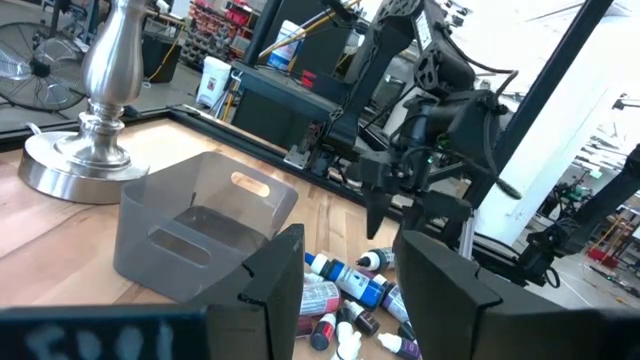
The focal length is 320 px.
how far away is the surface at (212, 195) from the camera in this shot The surface at (212, 195) sits about 0.46 m away.
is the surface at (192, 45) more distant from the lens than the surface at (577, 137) yes
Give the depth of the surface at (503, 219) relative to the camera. Looks like 3.39 m.
